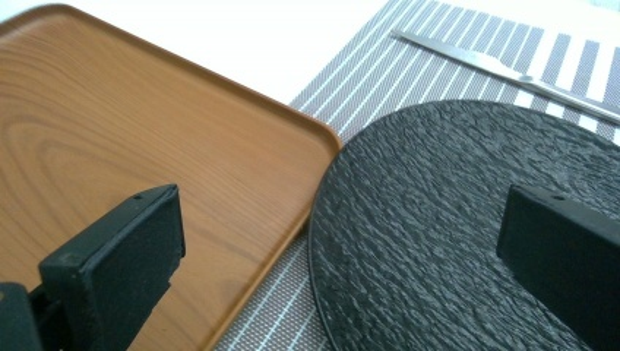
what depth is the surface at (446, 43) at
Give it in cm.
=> Approximately 29.4 centimetres.
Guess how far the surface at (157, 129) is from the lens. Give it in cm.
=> Approximately 24.2 centimetres.
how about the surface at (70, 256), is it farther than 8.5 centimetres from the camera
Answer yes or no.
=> No.
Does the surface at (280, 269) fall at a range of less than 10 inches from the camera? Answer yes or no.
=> Yes.
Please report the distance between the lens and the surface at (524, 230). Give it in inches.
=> Approximately 3.3 inches.
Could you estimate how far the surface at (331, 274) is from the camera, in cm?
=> Approximately 16.0 centimetres.
